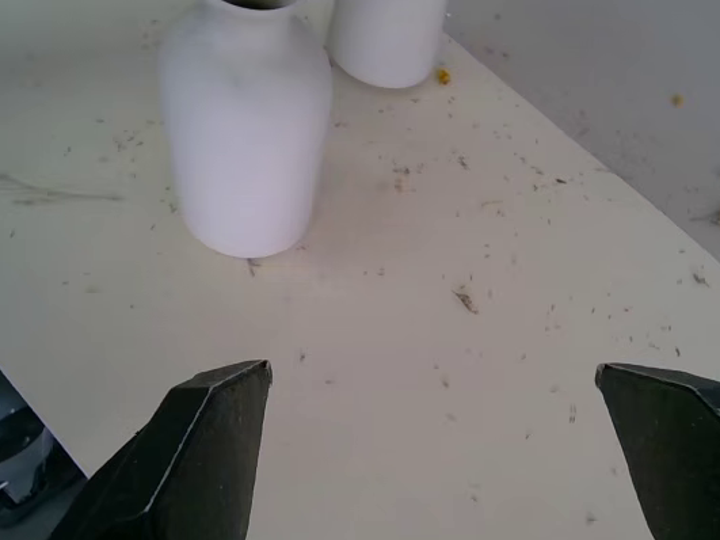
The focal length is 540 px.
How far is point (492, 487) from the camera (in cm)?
28.2
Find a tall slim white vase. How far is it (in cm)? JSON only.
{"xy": [246, 75], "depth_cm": 20.9}
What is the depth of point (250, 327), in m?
0.29
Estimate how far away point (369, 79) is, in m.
0.38
